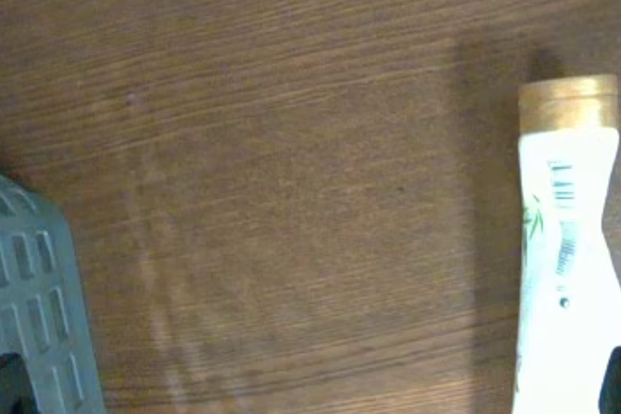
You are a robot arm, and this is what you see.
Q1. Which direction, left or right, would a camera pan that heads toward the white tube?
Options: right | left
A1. right

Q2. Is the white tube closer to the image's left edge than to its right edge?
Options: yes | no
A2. no

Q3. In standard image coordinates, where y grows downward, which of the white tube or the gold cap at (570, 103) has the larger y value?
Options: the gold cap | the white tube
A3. the white tube

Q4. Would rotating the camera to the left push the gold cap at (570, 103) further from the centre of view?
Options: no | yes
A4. yes

